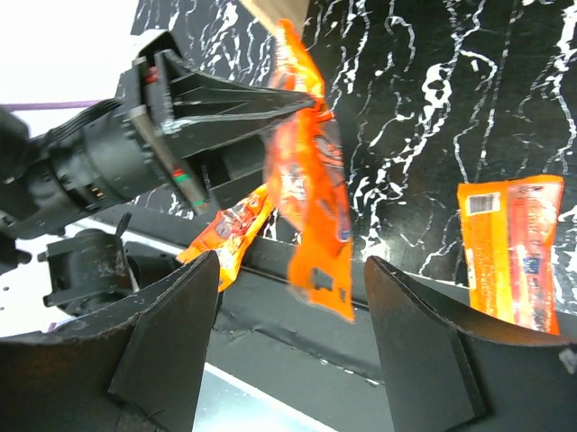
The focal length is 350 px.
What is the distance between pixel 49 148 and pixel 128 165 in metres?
0.048

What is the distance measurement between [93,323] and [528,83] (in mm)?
356

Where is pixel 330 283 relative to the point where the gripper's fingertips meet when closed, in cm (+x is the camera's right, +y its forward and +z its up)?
(2.1, 3.0, -1.3)

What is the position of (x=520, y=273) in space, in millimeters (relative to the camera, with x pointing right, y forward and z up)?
(167, 255, -39)

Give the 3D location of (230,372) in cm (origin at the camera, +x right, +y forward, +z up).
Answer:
(-7.1, 40.2, -17.4)

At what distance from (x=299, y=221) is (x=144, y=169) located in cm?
11.0

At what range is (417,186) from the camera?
0.331 meters

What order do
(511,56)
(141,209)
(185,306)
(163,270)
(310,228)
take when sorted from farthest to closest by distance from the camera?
(141,209) > (163,270) > (511,56) > (310,228) > (185,306)

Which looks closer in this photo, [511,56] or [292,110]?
[292,110]

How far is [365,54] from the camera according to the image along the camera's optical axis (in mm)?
377

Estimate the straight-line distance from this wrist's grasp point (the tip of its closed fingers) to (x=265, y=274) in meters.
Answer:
0.263

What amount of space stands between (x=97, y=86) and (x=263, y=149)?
56.1 cm

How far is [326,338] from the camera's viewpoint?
1.155 ft

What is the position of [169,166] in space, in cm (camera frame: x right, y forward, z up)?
(-7.0, 20.1, 3.0)

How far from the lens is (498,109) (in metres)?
0.305

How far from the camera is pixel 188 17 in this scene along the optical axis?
0.539m

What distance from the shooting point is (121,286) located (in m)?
0.364

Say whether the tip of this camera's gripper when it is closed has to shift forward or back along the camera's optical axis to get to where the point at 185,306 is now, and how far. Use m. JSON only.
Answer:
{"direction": "back", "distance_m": 0.042}

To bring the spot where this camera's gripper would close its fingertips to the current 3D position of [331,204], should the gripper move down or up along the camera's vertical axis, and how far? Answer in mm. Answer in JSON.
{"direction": "up", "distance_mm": 27}

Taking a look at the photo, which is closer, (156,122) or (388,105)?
(156,122)

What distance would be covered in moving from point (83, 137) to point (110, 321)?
0.171 meters

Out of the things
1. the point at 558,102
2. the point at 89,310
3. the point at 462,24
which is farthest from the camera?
the point at 89,310

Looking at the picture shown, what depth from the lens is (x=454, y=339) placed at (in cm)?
6.7

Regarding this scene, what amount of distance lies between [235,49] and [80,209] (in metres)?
0.345

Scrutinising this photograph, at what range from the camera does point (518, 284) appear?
254mm

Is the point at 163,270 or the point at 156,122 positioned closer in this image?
the point at 156,122

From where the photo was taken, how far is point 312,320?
363 millimetres
